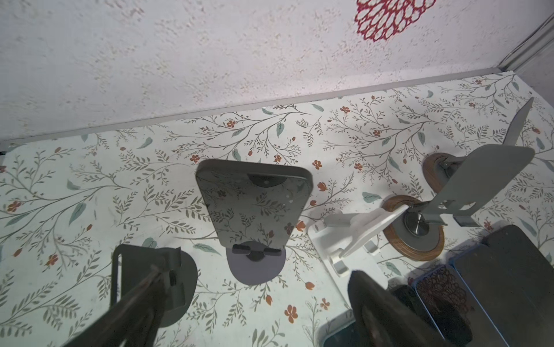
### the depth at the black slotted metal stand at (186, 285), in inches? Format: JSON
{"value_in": 9.8}

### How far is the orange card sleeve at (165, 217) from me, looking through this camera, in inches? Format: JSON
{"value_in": null}

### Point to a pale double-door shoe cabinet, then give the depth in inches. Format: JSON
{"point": null, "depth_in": null}

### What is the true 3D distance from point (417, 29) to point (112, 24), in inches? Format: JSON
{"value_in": 21.0}

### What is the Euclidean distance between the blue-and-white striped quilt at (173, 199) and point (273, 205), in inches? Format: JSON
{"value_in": null}

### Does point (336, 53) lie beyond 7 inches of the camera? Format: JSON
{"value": true}

